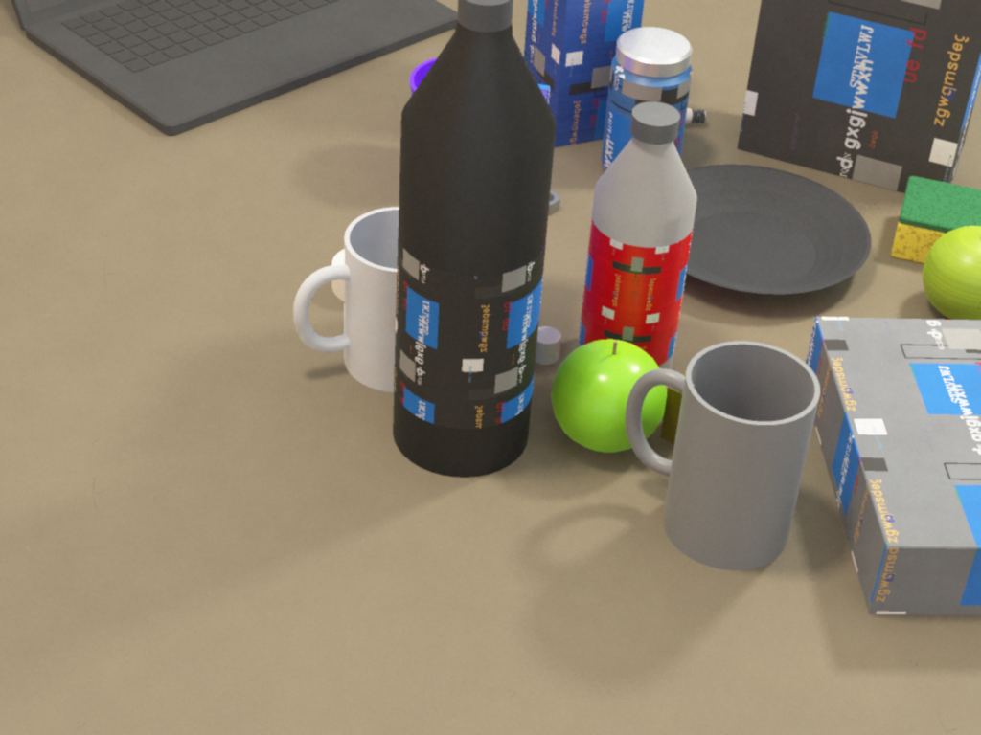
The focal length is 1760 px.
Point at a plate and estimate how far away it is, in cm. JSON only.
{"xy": [772, 231], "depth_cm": 133.7}
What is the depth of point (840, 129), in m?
1.388
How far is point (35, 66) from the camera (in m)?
1.481
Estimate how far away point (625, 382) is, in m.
1.088
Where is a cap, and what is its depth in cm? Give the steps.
Position in the image: (548, 345)
Edge pixels: (546, 364), (550, 327)
Size in the image = √((550 - 546)² + (364 - 327)²) = 37 px
Real size ≈ 2.6 cm
Depth = focal length · real size / size in the image = 1760 · 2.6 / 37 = 123.7 cm
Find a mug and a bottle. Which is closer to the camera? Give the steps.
Mug: at (729, 456), depth ≈ 99.8 cm
Bottle: at (640, 240), depth ≈ 110.9 cm
Comparison: 99.8 < 110.9
Closer: mug
